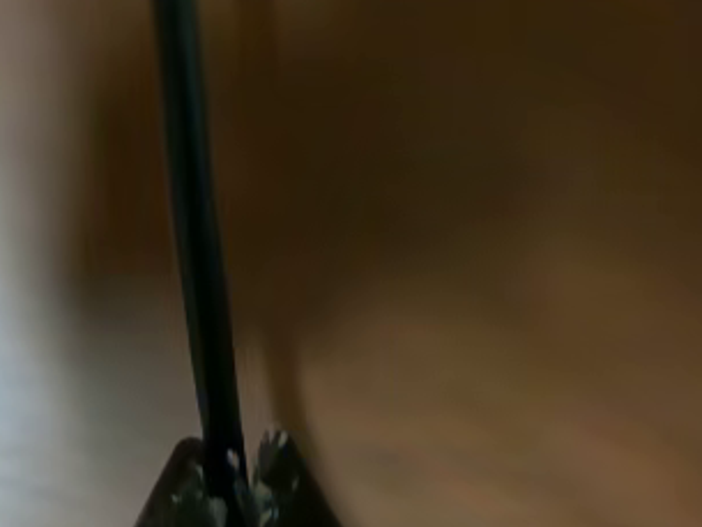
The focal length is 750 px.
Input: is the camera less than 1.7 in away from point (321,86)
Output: Nope
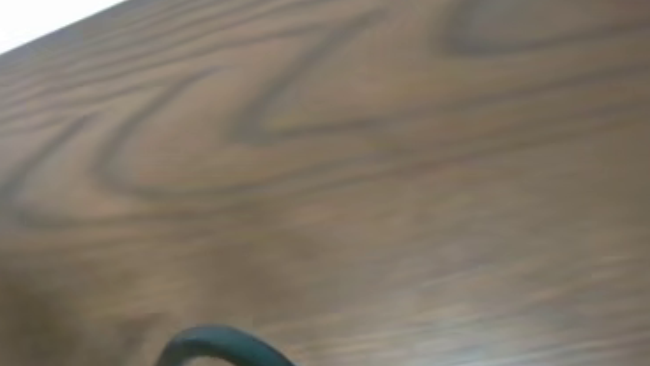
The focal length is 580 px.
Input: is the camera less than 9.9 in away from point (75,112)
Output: Nope
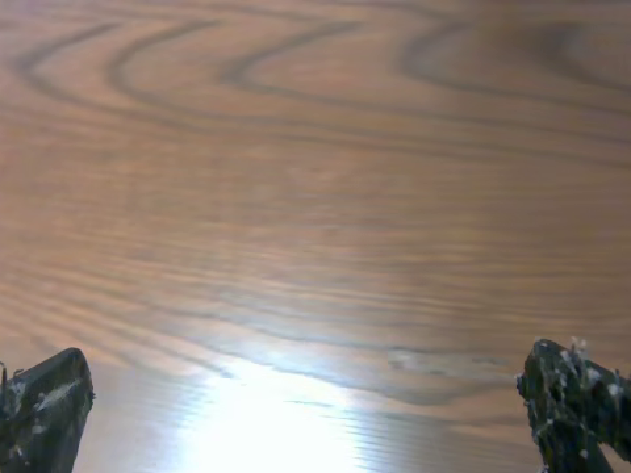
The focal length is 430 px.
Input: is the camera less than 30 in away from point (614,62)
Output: Yep
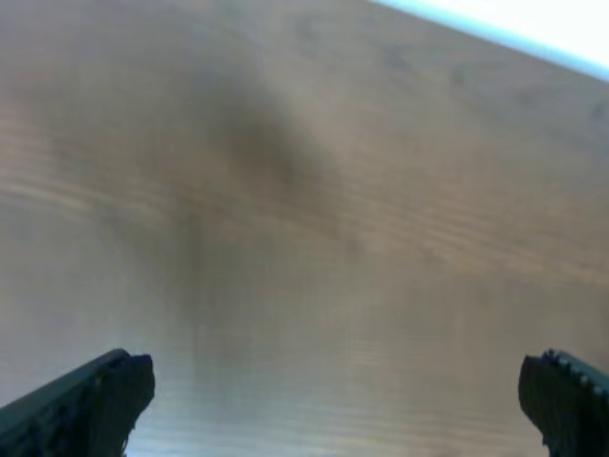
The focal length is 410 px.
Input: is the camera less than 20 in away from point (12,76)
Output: Yep
